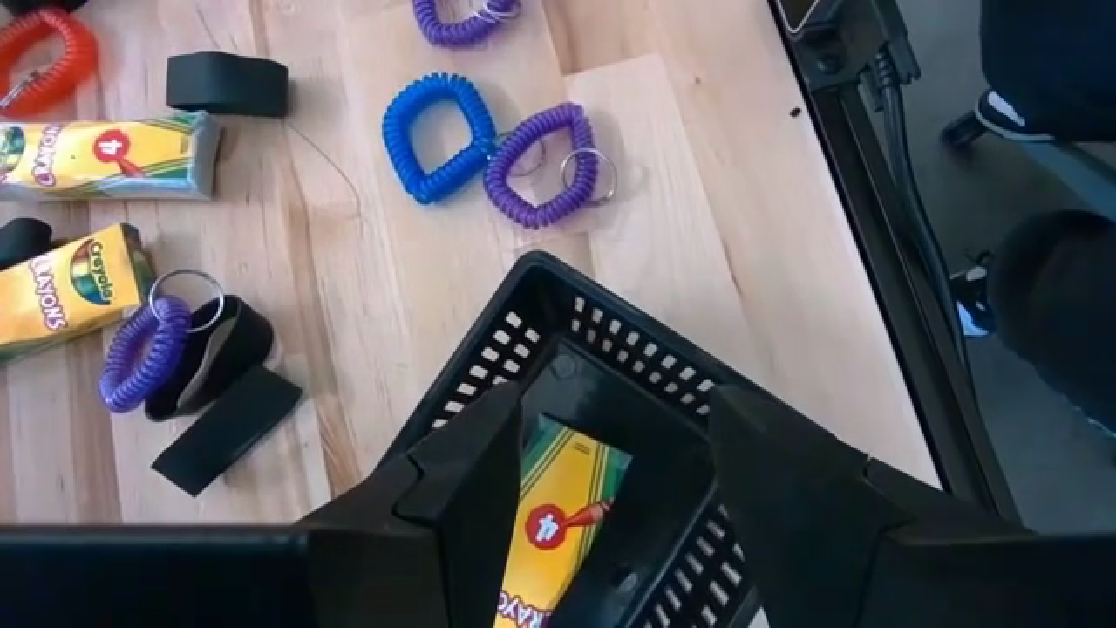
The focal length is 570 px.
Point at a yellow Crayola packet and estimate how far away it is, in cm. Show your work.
Position in the image: (72, 290)
Opposite edges: (51, 251), (82, 333)
Size in the image = sqrt((82 - 51)**2 + (333 - 251)**2) = 88 px
Real size ~ 3.6 cm
Depth = focal length * real size / size in the image = 570 * 3.6 / 88 = 23.3 cm
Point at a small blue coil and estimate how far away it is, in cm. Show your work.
Position in the image: (436, 88)
Opposite edges: (391, 159), (488, 110)
Size in the image = sqrt((488 - 391)**2 + (159 - 110)**2) = 109 px
Real size ~ 4.5 cm
Depth = focal length * real size / size in the image = 570 * 4.5 / 109 = 23.5 cm
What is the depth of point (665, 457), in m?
0.21
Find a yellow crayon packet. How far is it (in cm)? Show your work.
Position in the image: (145, 157)
Opposite edges: (109, 122), (110, 197)
Size in the image = sqrt((110 - 109)**2 + (197 - 122)**2) = 75 px
Real size ~ 3.1 cm
Depth = focal length * real size / size in the image = 570 * 3.1 / 75 = 23.6 cm
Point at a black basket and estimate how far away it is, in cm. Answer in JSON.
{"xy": [611, 372], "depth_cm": 21.8}
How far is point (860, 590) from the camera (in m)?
0.06
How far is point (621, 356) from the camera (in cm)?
20.6
